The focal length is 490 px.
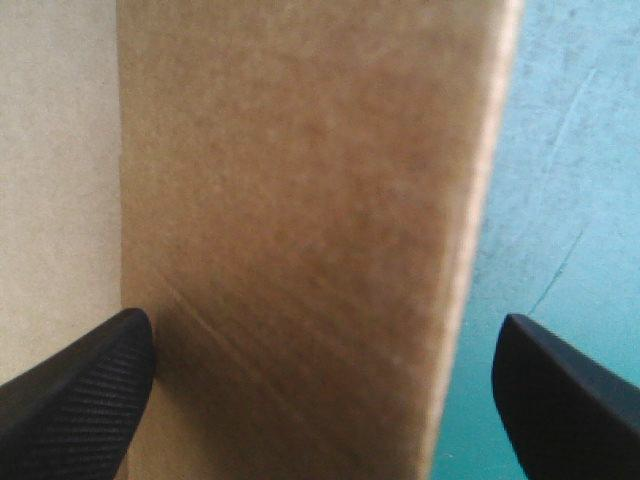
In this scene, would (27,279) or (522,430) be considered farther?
(27,279)

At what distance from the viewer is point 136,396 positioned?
0.112 metres

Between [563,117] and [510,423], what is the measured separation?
9.5 centimetres

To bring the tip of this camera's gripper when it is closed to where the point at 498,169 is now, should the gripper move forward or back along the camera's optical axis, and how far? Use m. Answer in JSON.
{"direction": "forward", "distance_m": 0.038}

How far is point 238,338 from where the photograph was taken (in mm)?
100

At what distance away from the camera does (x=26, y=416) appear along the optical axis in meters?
0.074

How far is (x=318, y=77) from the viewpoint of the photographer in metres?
0.075

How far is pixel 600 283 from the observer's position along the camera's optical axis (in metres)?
0.168

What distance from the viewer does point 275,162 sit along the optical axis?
3.32 inches

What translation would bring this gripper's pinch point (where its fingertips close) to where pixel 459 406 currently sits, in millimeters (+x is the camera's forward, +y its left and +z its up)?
(60, -50, -37)

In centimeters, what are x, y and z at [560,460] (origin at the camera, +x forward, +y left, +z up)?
(9.3, -4.5, -4.5)

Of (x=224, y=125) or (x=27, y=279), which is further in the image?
(x=27, y=279)

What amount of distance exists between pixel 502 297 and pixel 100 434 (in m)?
0.130

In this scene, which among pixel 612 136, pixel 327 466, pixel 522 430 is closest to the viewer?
pixel 327 466

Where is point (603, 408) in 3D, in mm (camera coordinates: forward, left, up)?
(80, -46, -31)

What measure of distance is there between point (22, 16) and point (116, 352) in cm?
11.2

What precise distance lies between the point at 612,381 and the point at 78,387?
95mm

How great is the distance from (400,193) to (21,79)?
0.142 m

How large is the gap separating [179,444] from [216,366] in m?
0.036

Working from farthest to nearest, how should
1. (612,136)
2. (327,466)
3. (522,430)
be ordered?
1. (612,136)
2. (522,430)
3. (327,466)

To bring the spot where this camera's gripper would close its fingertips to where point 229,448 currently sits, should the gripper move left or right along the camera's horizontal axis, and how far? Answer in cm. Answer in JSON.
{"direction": "left", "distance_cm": 2.1}

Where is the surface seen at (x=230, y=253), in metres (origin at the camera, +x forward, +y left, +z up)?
(0.099, 0.018, -0.007)

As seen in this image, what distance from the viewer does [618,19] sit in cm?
14.8

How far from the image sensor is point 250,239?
0.305 ft

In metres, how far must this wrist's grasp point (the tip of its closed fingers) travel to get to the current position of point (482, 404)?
0.091

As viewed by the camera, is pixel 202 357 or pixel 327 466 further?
pixel 202 357

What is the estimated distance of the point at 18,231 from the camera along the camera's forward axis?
0.550ft
